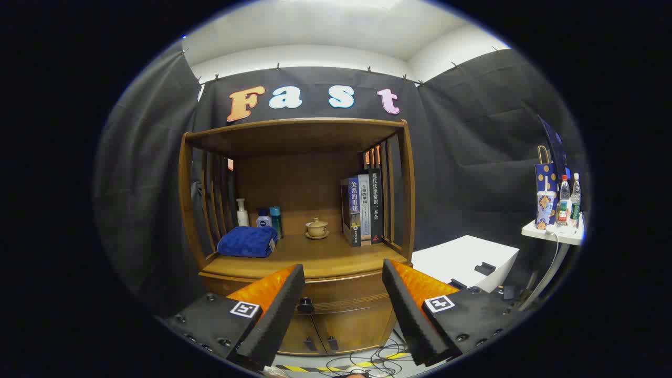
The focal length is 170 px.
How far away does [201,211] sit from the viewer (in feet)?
2.856

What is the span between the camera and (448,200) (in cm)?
122.1

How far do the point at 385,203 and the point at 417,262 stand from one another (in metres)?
0.352

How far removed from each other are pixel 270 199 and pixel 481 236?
135.6 cm

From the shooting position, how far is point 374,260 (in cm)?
42.1

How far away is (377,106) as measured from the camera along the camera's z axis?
1296 mm

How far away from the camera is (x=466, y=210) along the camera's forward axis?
3.441ft

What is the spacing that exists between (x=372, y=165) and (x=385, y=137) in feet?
0.507

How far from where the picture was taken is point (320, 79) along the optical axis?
1179 millimetres

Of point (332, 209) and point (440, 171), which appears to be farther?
point (440, 171)

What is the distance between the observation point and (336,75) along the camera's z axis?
1.218 m

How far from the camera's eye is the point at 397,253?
44.1 cm

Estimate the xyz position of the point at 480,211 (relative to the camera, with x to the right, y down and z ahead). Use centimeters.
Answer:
(99.8, 13.1, 92.8)

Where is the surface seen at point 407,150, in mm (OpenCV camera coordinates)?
(163, -128, 391)

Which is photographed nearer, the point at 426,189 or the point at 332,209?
the point at 332,209

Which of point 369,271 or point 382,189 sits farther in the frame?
point 382,189

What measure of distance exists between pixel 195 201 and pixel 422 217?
5.612ft

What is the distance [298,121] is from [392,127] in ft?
0.791

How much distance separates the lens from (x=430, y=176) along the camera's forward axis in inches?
51.86

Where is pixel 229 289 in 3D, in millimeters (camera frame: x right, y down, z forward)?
(-280, 267, 299)

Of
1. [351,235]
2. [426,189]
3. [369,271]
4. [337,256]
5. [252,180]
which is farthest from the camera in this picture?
[426,189]

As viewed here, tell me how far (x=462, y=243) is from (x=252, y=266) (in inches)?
38.74

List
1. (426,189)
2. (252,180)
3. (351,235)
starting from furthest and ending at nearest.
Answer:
(426,189)
(252,180)
(351,235)
